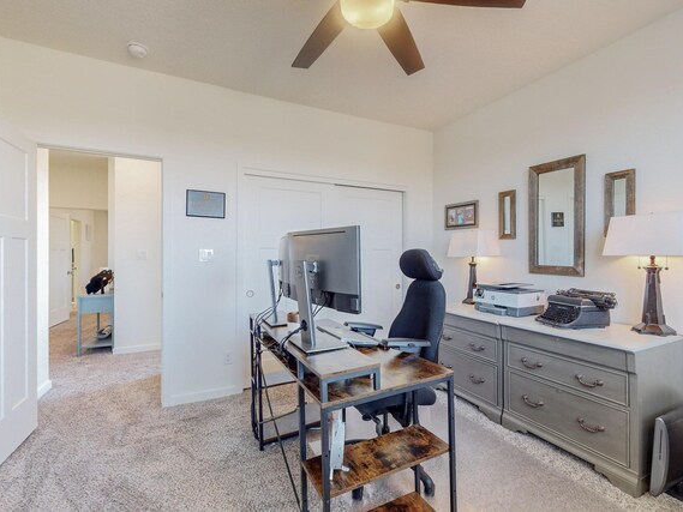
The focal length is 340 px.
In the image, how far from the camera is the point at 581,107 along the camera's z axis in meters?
2.50

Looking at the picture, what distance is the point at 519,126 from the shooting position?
9.80 feet

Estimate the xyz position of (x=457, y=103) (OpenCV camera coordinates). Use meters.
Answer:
(1.15, -1.50, 3.29)

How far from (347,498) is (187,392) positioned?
1785 mm

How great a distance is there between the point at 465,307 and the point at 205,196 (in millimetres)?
2486

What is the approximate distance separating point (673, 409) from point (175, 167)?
12.5 feet

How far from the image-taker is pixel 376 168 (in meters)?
3.77

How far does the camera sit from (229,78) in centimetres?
292

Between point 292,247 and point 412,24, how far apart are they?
1.65m

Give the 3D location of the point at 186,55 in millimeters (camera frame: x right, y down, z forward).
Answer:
(-1151, -1500, 2604)

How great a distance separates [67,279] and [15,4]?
5822 millimetres

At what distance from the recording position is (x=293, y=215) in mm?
3409

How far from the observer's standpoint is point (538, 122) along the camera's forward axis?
2.82 metres

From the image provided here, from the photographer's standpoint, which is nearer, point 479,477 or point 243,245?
point 479,477

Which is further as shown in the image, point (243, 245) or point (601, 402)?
point (243, 245)

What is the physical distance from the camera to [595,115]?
241cm

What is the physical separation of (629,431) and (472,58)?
2.60m

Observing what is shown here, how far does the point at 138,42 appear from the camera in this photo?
246 cm

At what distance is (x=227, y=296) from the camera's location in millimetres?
3084

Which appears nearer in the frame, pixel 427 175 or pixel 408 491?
pixel 408 491

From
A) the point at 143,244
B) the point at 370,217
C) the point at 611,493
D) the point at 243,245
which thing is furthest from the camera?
the point at 143,244

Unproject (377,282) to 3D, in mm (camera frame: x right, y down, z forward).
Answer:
(423, 303, 3888)

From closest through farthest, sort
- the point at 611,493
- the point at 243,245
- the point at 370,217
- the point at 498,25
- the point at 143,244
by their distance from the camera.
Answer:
the point at 611,493, the point at 498,25, the point at 243,245, the point at 370,217, the point at 143,244
